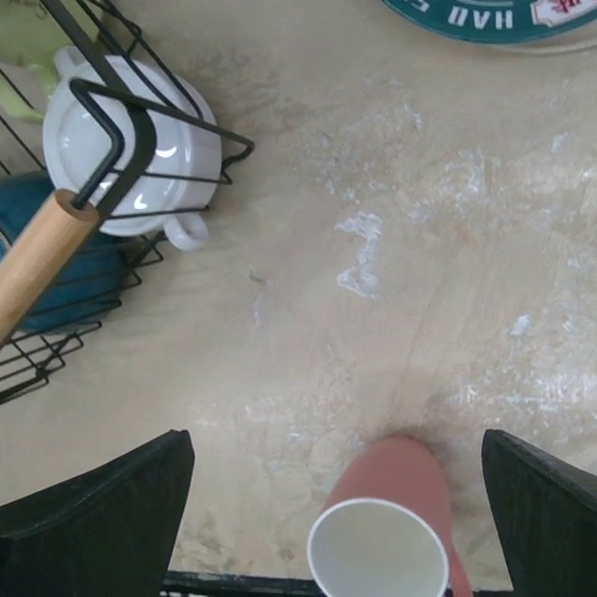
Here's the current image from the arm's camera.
Along the tool axis, the pink ceramic mug seen at (381, 552) sits beyond the tool tip by 6.1 cm.
In the photo, the white cup seen at (77, 143) is found to the left of the gripper.
The approach depth from the fingertips to the white cup seen at (77, 143) is about 22.7 cm.
